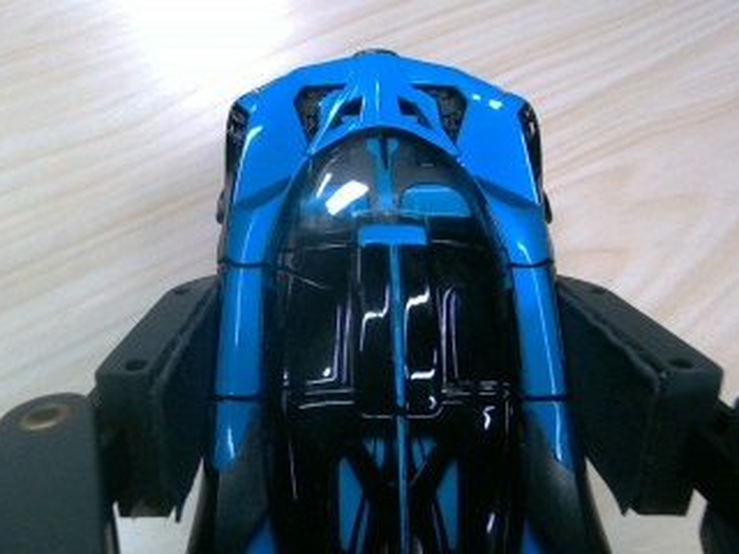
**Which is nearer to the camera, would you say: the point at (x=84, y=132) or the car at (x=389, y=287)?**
The car at (x=389, y=287).

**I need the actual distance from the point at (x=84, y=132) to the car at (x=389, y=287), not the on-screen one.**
~13.4 centimetres.

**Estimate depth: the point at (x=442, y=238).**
~8.5 centimetres.

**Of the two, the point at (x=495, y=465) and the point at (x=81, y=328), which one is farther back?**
The point at (x=81, y=328).

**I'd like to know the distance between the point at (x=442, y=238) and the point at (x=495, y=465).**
~3.6 centimetres.

